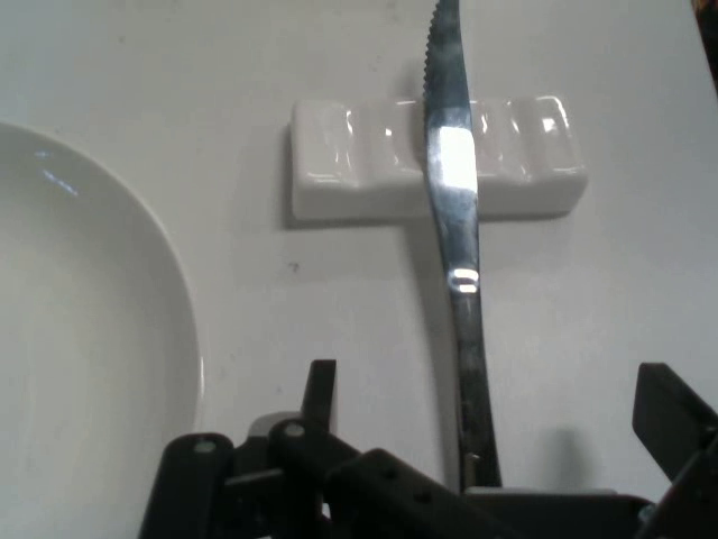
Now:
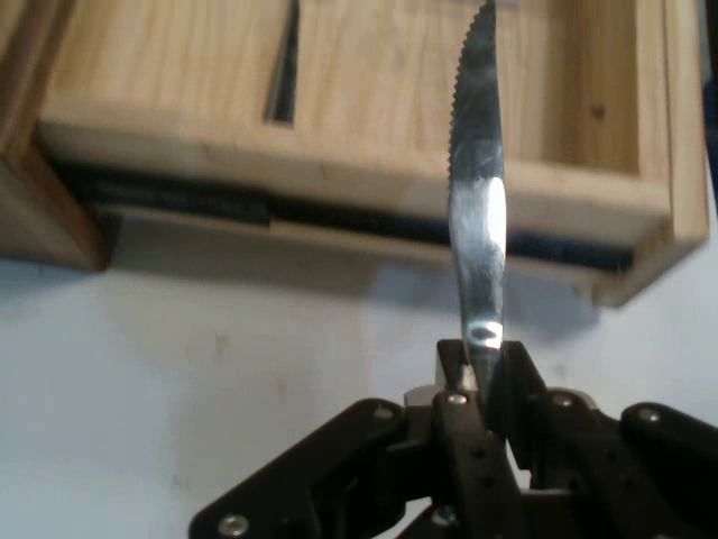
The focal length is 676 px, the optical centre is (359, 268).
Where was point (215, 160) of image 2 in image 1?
out of view
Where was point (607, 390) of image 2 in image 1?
out of view
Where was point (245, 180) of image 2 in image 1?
out of view
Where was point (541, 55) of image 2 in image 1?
out of view
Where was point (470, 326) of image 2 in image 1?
moved
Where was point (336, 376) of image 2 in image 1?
out of view
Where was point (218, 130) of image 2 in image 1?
out of view
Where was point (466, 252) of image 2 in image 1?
moved
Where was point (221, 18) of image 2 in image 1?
out of view
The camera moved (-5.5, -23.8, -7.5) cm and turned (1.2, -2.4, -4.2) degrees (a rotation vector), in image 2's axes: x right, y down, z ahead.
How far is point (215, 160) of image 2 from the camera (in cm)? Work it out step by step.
In image 1: out of view, so can't triangulate
Estimated depth ~ 32.6 cm
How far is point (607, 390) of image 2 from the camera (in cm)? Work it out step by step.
In image 1: out of view, so can't triangulate
Estimated depth ~ 39.6 cm
